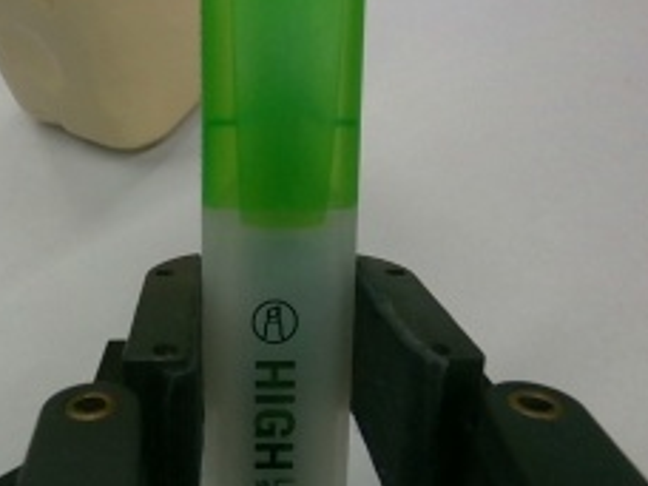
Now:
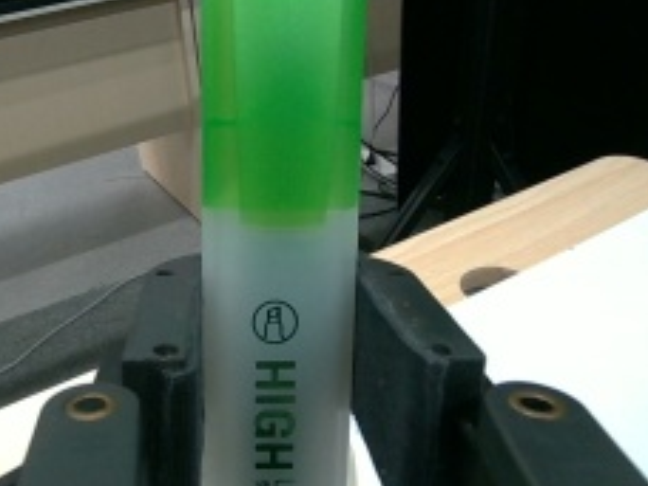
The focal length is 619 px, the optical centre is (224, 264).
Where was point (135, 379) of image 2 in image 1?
on the gripper
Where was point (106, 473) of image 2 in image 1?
on the gripper
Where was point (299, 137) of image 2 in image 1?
moved
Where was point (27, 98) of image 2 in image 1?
out of view
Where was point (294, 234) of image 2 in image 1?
moved
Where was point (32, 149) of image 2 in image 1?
out of view
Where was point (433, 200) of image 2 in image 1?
out of view
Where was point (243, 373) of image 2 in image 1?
moved
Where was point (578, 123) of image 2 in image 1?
out of view
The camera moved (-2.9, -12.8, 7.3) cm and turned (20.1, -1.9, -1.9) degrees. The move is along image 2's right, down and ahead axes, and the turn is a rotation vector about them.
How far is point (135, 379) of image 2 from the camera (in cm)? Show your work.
Same point in image 1: it moves with the camera, so can't triangulate
Depth by eye: about 7.4 cm
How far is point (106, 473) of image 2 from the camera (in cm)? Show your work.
Same point in image 1: it moves with the camera, so can't triangulate
Depth by eye: about 6.0 cm
